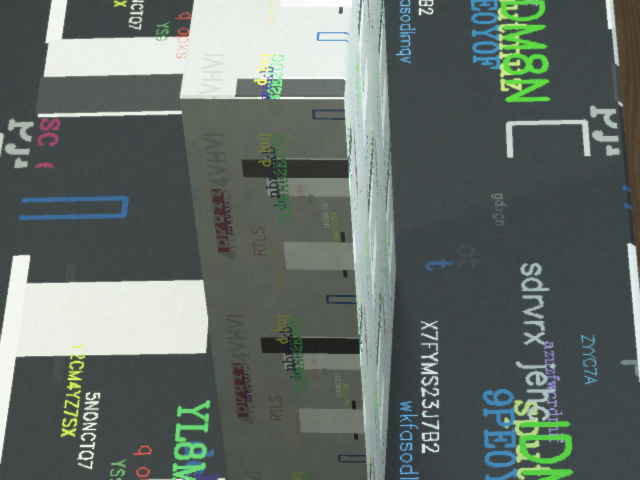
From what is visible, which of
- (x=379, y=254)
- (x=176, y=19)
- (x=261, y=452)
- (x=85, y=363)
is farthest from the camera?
(x=176, y=19)

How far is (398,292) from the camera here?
3.580 ft

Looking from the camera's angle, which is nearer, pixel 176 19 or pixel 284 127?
pixel 284 127

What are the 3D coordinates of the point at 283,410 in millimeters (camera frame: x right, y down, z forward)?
(-13, 61, 876)

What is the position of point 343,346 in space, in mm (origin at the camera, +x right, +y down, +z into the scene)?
(8, 37, 849)

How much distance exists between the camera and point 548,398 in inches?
41.11

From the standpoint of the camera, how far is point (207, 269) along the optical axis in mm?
825

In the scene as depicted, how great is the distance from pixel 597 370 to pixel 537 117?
16.0 cm

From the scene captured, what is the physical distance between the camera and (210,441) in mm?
1038

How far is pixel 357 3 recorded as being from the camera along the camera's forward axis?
82.4 centimetres

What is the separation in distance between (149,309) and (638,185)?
1169mm

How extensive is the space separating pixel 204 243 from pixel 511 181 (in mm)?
346

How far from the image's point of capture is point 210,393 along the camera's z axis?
105.6 cm

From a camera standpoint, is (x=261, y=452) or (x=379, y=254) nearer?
(x=261, y=452)

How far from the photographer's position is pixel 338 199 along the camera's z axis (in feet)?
2.613

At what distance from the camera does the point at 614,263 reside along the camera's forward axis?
43.16 inches

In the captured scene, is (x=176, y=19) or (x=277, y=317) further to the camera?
(x=176, y=19)

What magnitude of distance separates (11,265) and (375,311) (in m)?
0.237

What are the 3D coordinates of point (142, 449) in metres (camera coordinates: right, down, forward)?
(-0.075, 0.089, 1.036)

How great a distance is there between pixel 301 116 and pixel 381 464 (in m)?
0.260

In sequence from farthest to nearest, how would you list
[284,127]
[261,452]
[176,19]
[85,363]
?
[176,19] > [85,363] > [261,452] > [284,127]

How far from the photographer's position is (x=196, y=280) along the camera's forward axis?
3.618ft

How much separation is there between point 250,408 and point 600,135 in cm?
33.7
